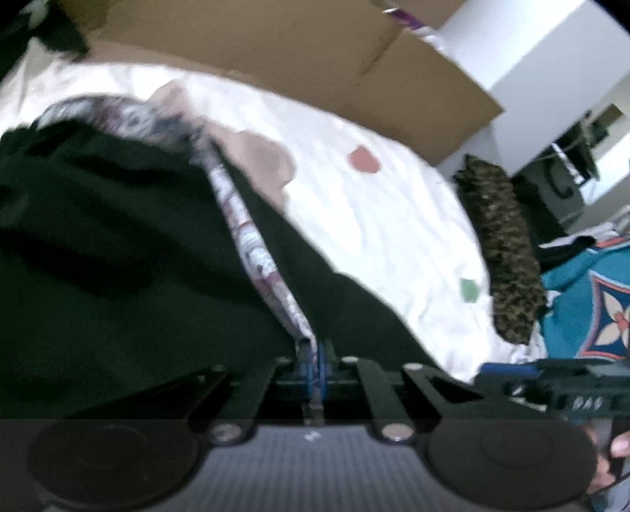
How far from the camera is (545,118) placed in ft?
1.358

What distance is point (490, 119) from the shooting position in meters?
0.422

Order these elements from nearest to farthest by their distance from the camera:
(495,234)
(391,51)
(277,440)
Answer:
(277,440), (391,51), (495,234)

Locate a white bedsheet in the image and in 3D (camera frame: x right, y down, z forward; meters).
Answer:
(385,219), at (0.101, -0.076, 0.399)

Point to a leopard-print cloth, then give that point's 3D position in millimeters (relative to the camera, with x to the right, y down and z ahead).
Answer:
(504,253), at (322, -36, 425)

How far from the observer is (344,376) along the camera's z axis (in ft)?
0.322

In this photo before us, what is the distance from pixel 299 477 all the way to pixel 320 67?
0.520 meters

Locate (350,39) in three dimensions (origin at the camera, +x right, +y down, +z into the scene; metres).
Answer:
(0.060, -0.369, 0.358)

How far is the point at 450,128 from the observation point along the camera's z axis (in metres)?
0.454

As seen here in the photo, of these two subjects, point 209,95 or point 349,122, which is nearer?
point 209,95

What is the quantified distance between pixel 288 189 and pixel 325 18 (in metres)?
0.301

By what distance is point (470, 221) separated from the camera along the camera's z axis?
0.490 meters

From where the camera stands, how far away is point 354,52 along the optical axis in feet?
1.230

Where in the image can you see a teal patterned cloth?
[590,307]

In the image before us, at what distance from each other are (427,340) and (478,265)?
20.6 centimetres

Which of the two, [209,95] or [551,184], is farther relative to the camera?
[551,184]

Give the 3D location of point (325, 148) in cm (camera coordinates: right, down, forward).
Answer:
(2.1, -18.9, 41.9)

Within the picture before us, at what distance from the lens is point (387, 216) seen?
406 millimetres

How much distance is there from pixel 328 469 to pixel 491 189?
2.012 feet

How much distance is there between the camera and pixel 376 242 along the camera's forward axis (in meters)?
0.367

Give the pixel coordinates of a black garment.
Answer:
(117, 253)
